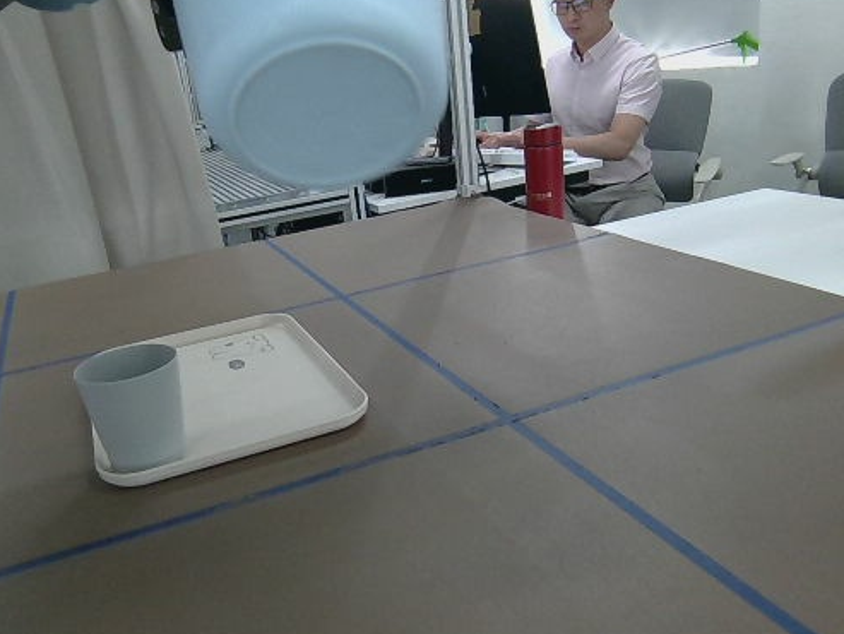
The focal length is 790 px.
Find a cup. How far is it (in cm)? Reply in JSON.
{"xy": [129, 386], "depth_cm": 56.7}
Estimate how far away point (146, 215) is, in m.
1.82
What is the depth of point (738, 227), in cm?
146.4
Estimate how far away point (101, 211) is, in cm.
179.3
